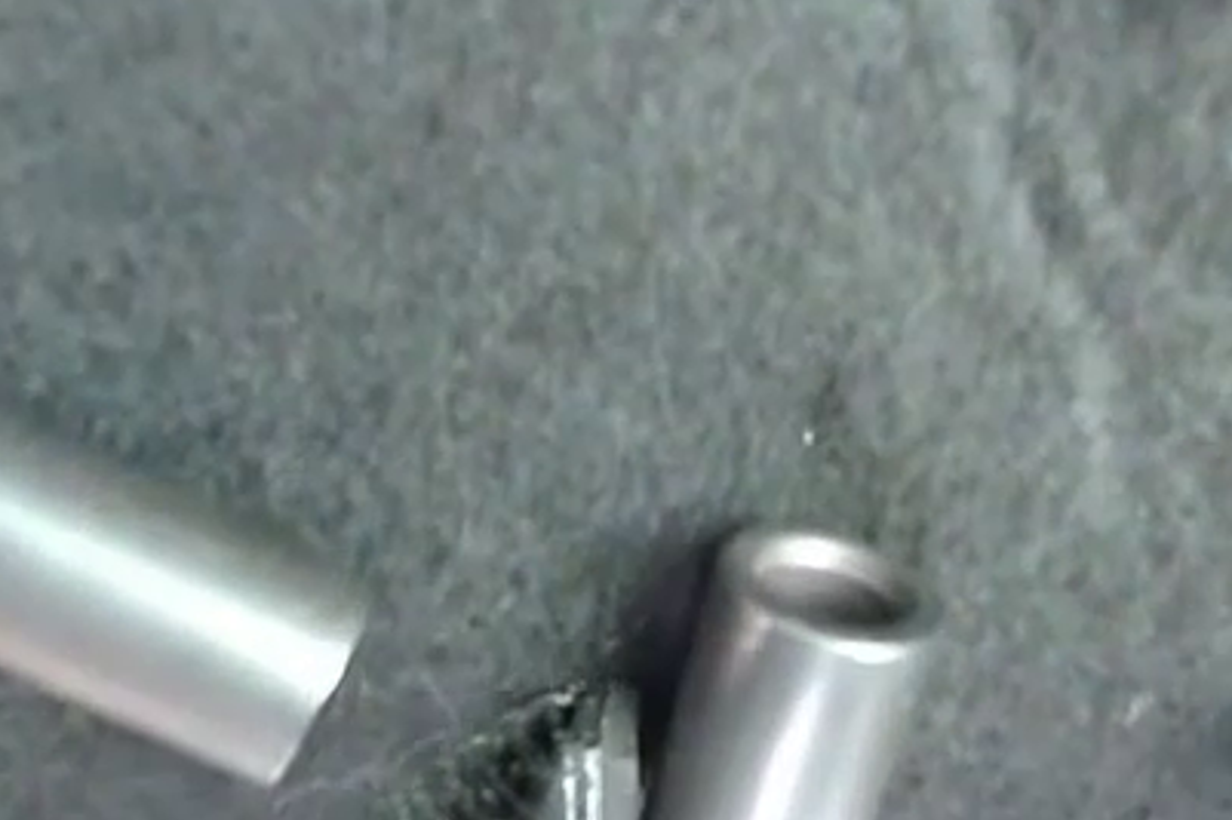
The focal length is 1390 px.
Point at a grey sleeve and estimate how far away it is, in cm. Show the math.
Pixel: (778, 753)
Edge pixels: (668, 733), (880, 798)
Span in the image = √((880 - 668)² + (798 - 733)²) = 222 px
Actual span ≈ 1.9 cm
Depth = focal length · actual span / span in the image = 1390 · 1.9 / 222 = 11.9 cm
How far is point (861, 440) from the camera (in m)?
0.121
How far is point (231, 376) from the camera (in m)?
0.119
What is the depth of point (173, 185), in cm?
11.2
